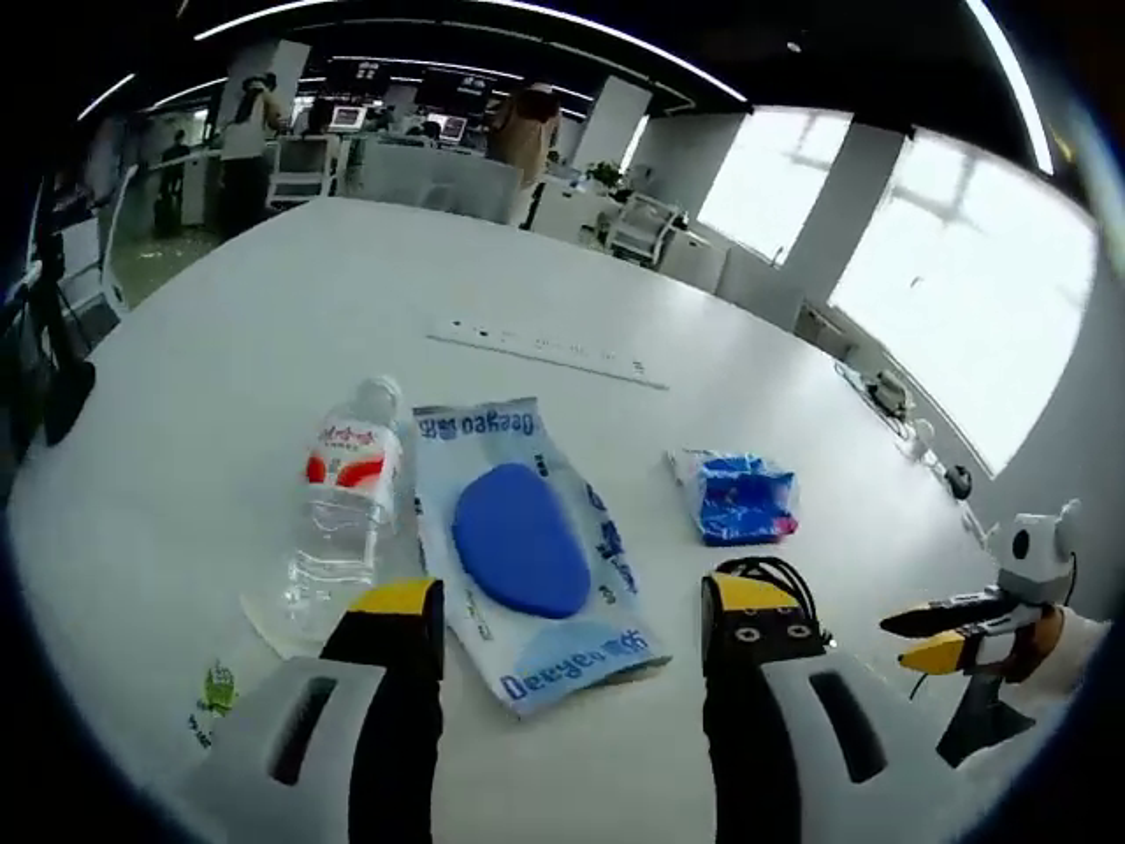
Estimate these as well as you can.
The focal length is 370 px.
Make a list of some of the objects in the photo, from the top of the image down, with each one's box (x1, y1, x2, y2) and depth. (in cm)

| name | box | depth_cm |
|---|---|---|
| computer monitor | [439, 116, 468, 144] | 225.7 |
| green potted plant | [585, 162, 622, 193] | 294.8 |
| white office chair | [605, 193, 679, 267] | 290.6 |
| white office chair | [715, 244, 803, 332] | 128.2 |
| white power strip | [427, 318, 668, 390] | 39.0 |
| clear plastic water bottle | [285, 376, 403, 638] | 16.2 |
| white blue wipes package | [415, 397, 670, 716] | 19.4 |
| blue snack packet | [668, 450, 798, 547] | 31.2 |

